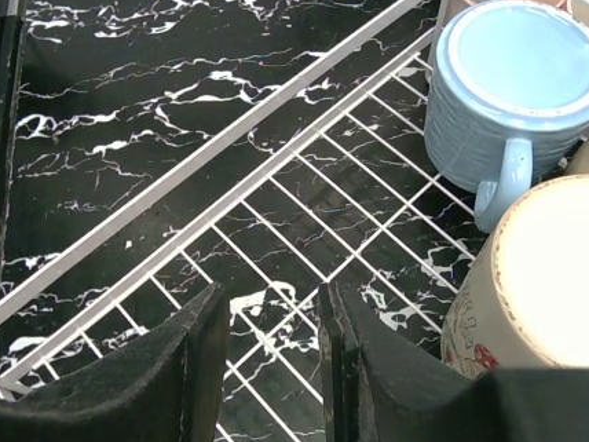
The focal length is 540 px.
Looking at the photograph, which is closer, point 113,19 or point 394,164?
point 394,164

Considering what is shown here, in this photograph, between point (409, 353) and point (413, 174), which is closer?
point (409, 353)

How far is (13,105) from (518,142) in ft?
1.40

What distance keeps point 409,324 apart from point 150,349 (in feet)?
0.98

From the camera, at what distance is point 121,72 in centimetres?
49.9

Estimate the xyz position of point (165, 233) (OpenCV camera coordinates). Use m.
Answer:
(-0.098, 0.010, 0.415)

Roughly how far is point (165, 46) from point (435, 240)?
0.31 m

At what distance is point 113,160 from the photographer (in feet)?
1.48

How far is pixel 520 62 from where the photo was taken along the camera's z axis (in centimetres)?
30.7

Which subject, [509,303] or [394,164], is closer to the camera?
[509,303]

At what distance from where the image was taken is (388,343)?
0.312 feet

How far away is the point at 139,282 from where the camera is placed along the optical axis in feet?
1.14

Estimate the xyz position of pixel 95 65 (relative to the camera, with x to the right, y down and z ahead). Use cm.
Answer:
(-18.4, -14.4, 50.6)

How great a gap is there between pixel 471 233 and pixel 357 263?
0.09 meters

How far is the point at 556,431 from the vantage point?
3.1cm

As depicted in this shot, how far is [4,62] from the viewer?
0.51 m

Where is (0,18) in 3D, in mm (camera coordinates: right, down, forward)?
(-291, -201, 541)

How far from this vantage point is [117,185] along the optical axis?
439mm

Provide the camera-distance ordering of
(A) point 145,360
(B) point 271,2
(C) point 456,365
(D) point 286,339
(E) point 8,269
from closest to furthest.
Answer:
(A) point 145,360
(C) point 456,365
(D) point 286,339
(E) point 8,269
(B) point 271,2

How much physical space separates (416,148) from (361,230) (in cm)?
8.9

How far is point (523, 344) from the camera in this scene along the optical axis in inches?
8.17

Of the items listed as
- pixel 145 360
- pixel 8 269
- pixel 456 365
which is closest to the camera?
pixel 145 360

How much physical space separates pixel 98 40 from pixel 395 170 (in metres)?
0.31
